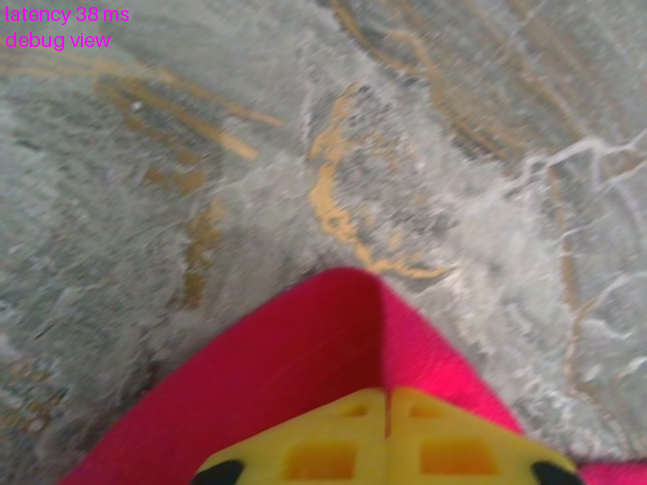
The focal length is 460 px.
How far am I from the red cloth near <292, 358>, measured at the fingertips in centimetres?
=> About 2.3 centimetres.
